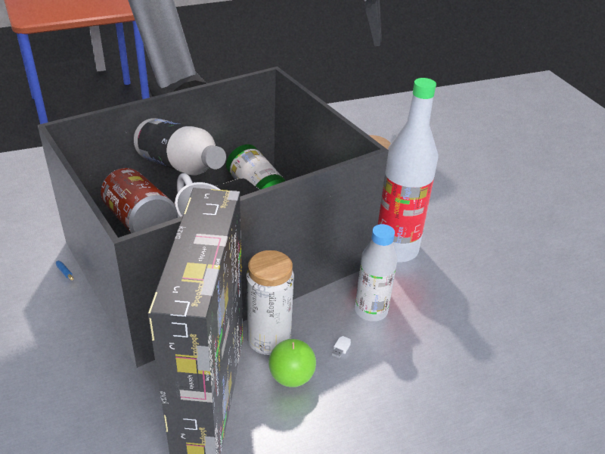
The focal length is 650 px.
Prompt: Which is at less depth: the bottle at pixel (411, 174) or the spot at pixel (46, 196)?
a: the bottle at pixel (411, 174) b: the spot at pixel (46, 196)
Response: a

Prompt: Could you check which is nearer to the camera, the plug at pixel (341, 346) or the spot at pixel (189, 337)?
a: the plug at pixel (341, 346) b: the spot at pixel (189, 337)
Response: b

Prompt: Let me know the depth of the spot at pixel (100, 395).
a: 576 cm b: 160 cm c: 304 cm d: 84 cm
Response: d

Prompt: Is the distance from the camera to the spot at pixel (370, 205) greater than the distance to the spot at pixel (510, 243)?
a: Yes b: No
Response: b

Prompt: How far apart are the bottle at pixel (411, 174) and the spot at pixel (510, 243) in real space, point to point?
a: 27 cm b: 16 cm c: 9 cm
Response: a

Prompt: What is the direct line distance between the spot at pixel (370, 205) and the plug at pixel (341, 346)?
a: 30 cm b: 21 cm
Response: b

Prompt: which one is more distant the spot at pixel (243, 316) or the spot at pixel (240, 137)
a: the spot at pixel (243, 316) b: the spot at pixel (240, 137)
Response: b

